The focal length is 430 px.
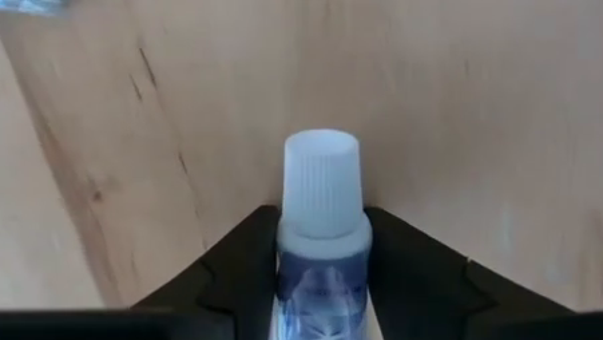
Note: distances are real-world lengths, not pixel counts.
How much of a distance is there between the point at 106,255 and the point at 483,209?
100 mm

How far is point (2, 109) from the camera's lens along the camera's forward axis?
0.101 meters

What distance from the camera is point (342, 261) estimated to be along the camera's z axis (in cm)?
8.8

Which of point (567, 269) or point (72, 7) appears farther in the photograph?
point (567, 269)

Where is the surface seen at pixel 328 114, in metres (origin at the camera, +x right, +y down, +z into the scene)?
(0.006, -0.013, 0.101)

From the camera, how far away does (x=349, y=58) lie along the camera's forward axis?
0.097 m

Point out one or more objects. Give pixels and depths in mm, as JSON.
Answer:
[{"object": "white cap", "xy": [321, 182], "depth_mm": 87}]

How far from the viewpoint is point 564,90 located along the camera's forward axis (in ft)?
0.327

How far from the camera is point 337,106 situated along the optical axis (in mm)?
101

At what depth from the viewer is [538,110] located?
101mm

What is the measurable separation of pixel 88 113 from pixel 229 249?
0.168ft

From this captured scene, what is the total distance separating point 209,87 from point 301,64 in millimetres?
22

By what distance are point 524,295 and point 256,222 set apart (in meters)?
0.052

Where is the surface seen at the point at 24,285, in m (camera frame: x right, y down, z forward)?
(-0.079, 0.033, 0.120)

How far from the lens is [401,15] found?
3.67 inches

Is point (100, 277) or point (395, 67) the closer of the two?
point (395, 67)

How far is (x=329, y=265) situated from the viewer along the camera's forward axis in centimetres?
8.8
